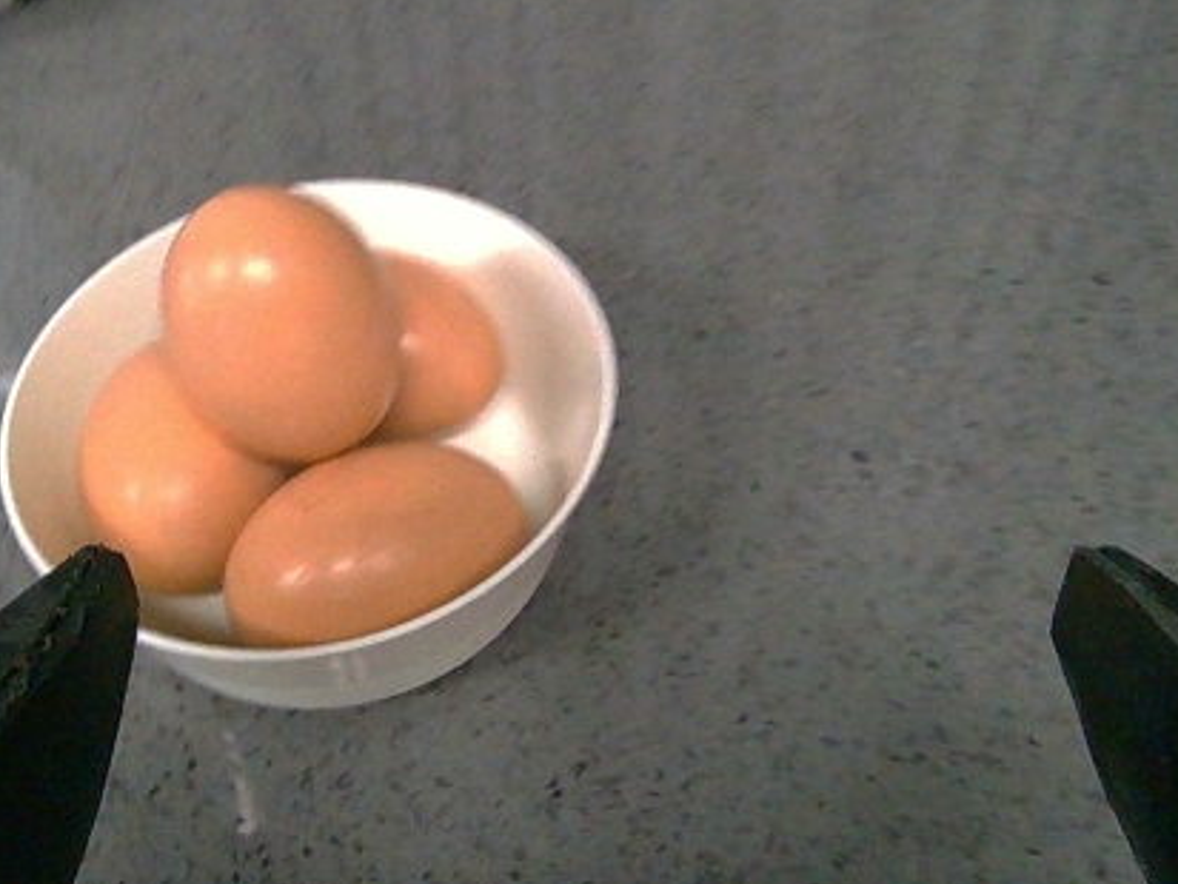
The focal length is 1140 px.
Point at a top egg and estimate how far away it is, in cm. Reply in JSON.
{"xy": [278, 297], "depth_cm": 18.9}
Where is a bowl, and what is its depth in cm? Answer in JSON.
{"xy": [543, 432], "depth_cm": 24.1}
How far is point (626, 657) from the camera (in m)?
0.223
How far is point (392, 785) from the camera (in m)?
0.208
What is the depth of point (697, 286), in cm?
29.4
